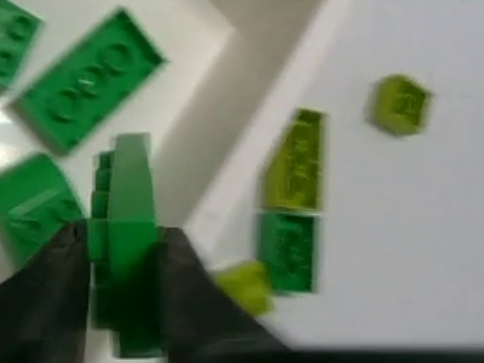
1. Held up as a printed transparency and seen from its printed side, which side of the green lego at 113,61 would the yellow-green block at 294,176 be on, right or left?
Right
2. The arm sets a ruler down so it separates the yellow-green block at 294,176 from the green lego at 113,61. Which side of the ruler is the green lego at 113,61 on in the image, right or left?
Left
